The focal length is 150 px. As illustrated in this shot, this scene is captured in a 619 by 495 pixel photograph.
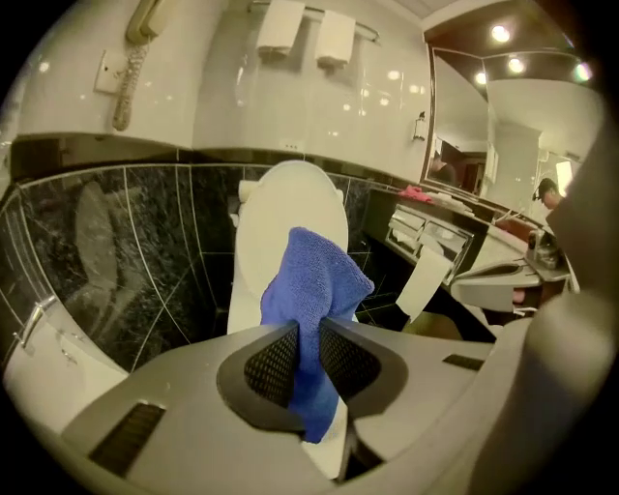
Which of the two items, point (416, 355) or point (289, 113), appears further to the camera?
point (289, 113)

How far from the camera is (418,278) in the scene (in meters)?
0.402

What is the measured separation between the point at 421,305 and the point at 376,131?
74.1 centimetres

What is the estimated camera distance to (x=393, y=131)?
54.5cm

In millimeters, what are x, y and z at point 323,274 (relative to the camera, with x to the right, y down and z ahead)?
(13, 21, 102)

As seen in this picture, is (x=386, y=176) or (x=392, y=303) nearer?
(x=386, y=176)

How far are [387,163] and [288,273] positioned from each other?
31.16 inches

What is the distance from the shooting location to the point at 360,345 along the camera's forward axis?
0.062 meters

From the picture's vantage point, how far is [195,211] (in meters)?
0.539

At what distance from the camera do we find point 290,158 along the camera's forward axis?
1.753 feet

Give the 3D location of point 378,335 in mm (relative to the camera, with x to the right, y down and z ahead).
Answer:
(39, 49, 67)

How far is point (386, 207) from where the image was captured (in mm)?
571

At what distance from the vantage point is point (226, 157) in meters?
0.478

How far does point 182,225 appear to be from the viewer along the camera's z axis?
454 millimetres

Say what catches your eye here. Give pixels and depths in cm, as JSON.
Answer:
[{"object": "bunched blue microfibre cloth", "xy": [314, 281], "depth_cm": 10.0}]

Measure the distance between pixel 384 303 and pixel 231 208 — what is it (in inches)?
48.08

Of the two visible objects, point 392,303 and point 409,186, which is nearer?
point 409,186

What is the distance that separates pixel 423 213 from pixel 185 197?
859 millimetres
